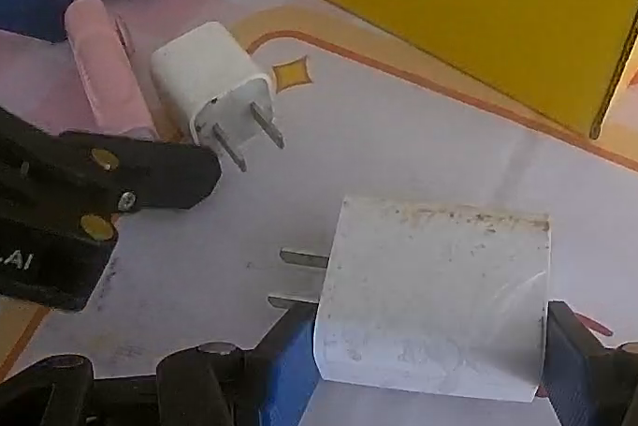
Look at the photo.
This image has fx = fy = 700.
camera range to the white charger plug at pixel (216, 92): 18.7 cm
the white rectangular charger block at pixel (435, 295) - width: 4.5 cm
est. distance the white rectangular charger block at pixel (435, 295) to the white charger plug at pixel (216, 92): 8.9 cm
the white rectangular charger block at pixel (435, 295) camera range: 13.9 cm
